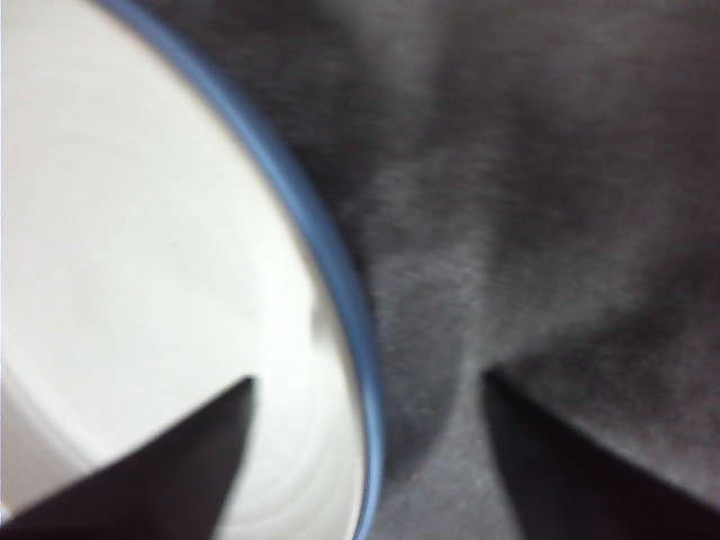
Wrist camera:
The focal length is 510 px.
Operator: Of the white plate at (136, 249) and the surface at (458, 369), which has the smaller depth?
Robot: The surface at (458, 369) is in front.
Operator: What is the direct line distance between the white plate at (136, 249) and the surface at (134, 523) in centimetres?
Robot: The distance is about 10.1 cm.
Operator: What's the distance from my viewpoint to the surface at (394, 57) in centimetres?
Robot: Approximately 9.8 cm.
Operator: What distance is there between the surface at (511, 201) and the surface at (550, 57) in centimetres?
Robot: It comes to 2.6 cm.
Operator: In this picture, how far from the camera is the surface at (511, 201) in centimetres?
Robot: Its depth is about 9.9 cm.
Operator: what depth is the surface at (550, 57) at
Answer in centimetres.
Robot: Somewhere near 8.6 cm.
